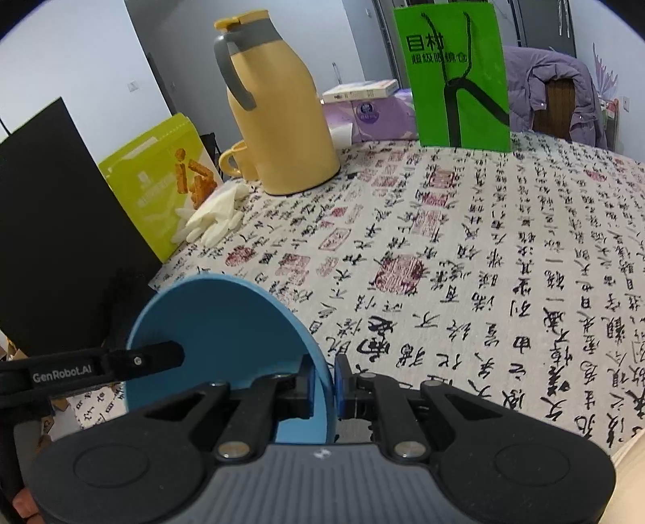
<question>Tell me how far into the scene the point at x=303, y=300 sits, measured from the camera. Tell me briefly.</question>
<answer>297 mm, roughly.</answer>
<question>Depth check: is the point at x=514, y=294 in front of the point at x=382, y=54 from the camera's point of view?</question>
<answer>Yep.</answer>
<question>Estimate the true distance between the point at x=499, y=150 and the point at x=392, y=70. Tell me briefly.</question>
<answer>Roughly 3259 mm.</answer>
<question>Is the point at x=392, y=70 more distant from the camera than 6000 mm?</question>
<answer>Nope.</answer>
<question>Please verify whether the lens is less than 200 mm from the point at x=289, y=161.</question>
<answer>Nope.</answer>
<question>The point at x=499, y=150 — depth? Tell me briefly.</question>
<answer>416 mm.</answer>
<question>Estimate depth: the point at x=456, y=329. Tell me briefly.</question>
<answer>The camera is 226 mm from the point at x=456, y=329.</answer>
